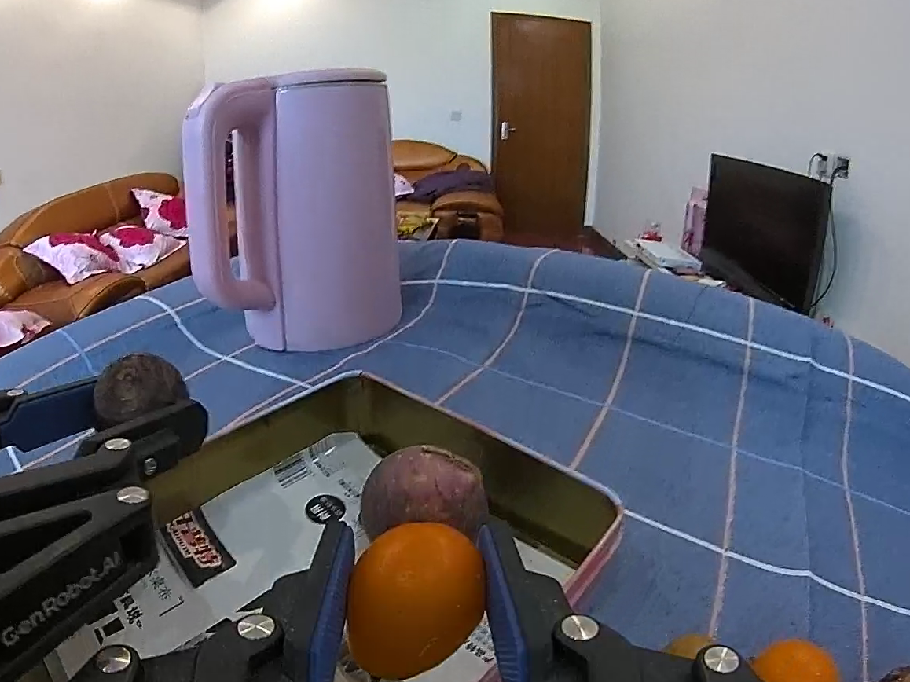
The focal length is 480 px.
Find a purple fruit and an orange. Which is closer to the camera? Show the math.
Purple fruit: pixel (423, 490), depth ≈ 16.3 cm
Orange: pixel (415, 600), depth ≈ 9.8 cm
Compare the depths: 9.8 < 16.3
Answer: orange
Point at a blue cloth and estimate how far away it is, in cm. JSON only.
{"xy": [800, 467], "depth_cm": 22.5}
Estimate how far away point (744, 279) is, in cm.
142.2
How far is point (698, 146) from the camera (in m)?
1.867
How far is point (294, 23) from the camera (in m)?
3.120
